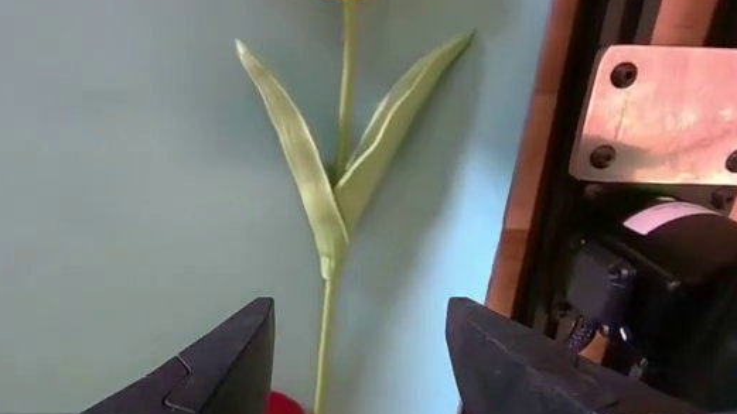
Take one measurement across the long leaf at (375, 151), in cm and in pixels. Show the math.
True span ≈ 8.0 cm
Edge pixels: (339, 211), (442, 44)
Span in pixels = √((442 − 339)² + (211 − 44)²) = 196 px
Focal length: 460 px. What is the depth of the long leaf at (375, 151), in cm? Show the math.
Distance = focal length × true span / span in pixels = 460 × 8.0 / 196 = 18.8 cm
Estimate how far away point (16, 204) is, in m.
0.221
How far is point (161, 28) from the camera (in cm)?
18.7
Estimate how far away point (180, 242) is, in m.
0.225
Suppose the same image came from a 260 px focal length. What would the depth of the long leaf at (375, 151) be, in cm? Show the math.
Distance = focal length × true span / span in pixels = 260 × 8.0 / 196 = 10.6 cm
